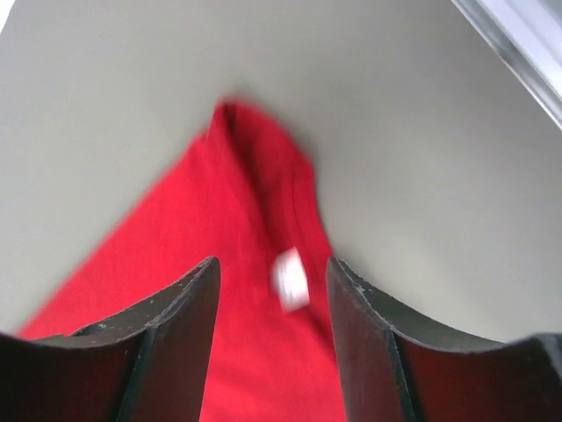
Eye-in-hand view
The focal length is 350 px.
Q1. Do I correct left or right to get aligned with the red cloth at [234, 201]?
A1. left

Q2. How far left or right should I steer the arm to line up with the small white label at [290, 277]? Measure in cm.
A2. right by 1.0 cm

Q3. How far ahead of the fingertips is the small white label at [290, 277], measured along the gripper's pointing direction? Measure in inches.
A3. approximately 1.5 in

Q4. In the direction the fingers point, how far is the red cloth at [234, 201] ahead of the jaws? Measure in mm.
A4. approximately 79 mm

